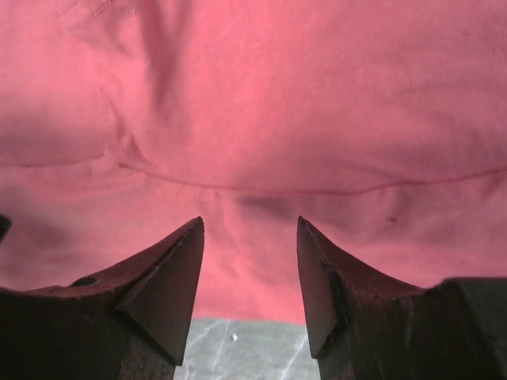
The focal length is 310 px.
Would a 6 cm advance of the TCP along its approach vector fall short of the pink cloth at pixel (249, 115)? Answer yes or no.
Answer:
no
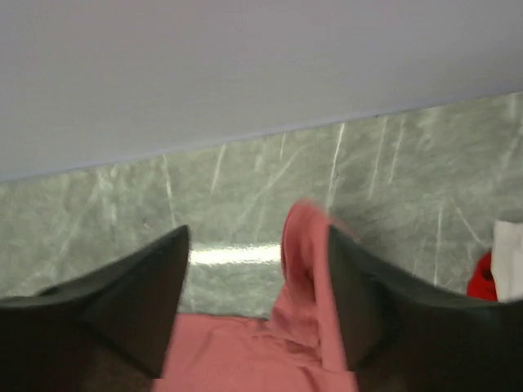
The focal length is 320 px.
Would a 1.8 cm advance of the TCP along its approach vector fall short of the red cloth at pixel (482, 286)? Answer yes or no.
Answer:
yes
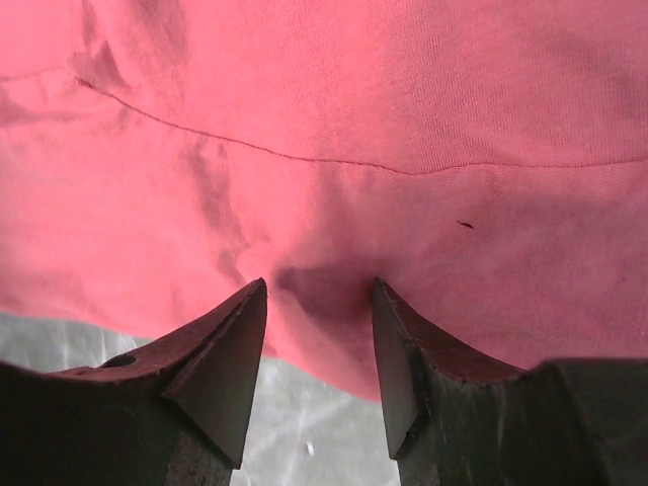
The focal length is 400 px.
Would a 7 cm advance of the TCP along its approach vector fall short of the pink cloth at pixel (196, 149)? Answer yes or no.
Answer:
no
